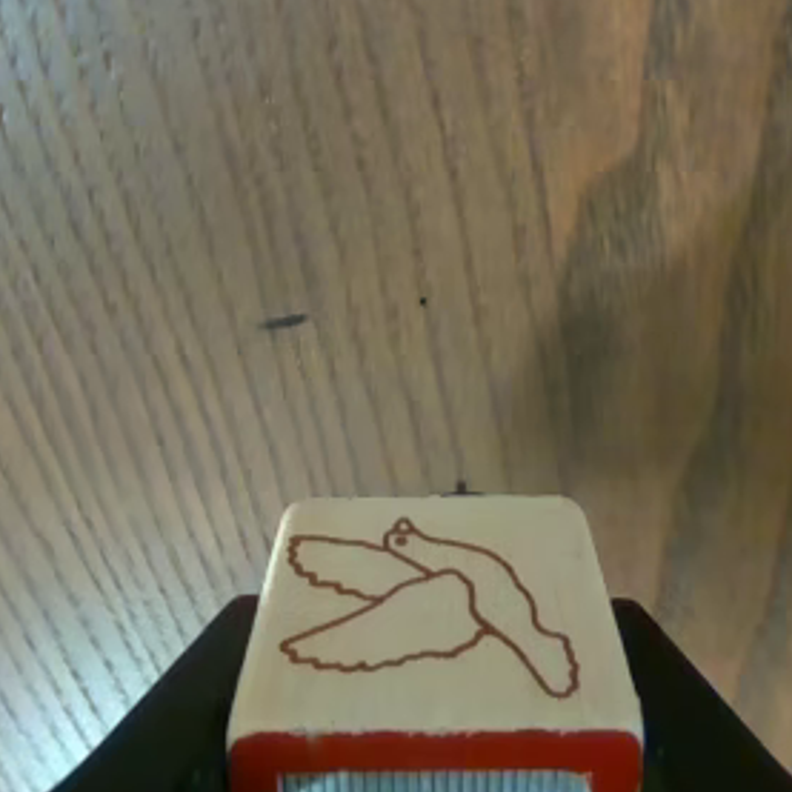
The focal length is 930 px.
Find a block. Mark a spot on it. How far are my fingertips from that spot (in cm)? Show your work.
Where the fingertips would meet: at (418, 650), depth ≈ 9.5 cm
Block: at (436, 716), depth ≈ 6.6 cm
Ahead = object depth - fingertip depth = 6.6 - 9.5 = -2.9 cm
Right of the fingertips ≈ 0.2 cm
Down from the fingertips ≈ -0.6 cm
Distance = sqrt(ahead^2 + right^2 + down^2) = sqrt((-2.9)^2 + 0.2^2 + (-0.6)^2) = 3.0 cm
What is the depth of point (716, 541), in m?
0.144
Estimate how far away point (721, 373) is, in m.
0.127
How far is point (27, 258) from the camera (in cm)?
12.1
